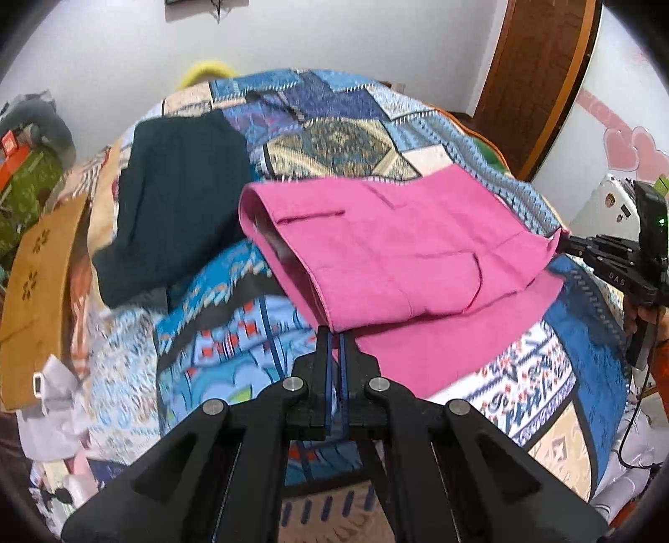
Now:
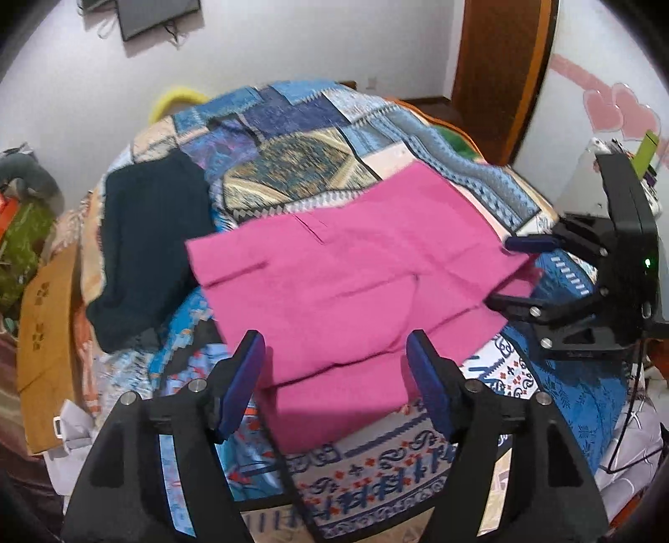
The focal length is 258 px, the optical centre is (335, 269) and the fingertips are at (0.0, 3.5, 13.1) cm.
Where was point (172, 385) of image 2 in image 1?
[201, 345]
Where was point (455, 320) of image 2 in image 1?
[507, 299]
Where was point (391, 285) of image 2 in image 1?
[456, 257]
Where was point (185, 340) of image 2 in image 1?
[221, 296]
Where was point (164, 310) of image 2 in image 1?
[187, 266]
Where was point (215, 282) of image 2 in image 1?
[288, 218]
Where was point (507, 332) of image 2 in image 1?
[547, 318]
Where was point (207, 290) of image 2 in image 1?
[279, 226]
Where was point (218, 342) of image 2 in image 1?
[278, 294]
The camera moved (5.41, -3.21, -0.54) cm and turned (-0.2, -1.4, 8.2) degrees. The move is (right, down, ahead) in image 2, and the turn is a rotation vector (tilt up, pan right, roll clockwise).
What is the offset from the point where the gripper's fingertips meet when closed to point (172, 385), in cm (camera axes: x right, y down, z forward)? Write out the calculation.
Same point in image 1: (201, 345)
Lens distortion: too large to triangulate
Estimated depth ≈ 16.8 cm
Right of the camera ≈ -13.7 cm
Down from the camera ≈ 9.8 cm
From the fingertips = (right, down, depth) - fingertips = (-13.7, 9.8, 16.8) - (0.0, 3.5, 13.1) = (-13.7, 6.3, 3.7) cm
If I closed now, would that point be between the fingertips? no
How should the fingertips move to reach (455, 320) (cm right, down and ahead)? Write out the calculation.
Same point in image 1: (507, 299)
Lens distortion: too large to triangulate
Estimated depth ≈ 16.3 cm
Right of the camera ≈ 8.3 cm
Down from the camera ≈ 3.6 cm
From the fingertips = (right, down, depth) - fingertips = (8.3, 3.6, 16.3) - (0.0, 3.5, 13.1) = (8.3, 0.1, 3.2) cm
If I closed now, would that point be between the fingertips? no
